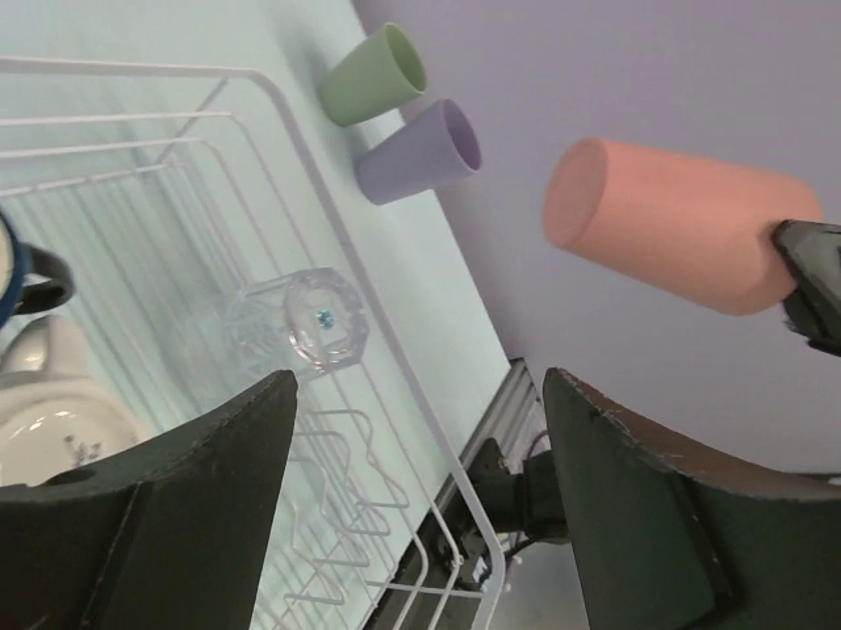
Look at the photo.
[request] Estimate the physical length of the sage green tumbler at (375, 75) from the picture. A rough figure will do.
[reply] Estimated 5 in.
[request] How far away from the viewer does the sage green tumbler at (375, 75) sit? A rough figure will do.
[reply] Estimated at 21 in.
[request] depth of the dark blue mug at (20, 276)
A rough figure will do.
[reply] Around 7 in.
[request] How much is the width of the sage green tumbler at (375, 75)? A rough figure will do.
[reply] The sage green tumbler at (375, 75): about 3 in.
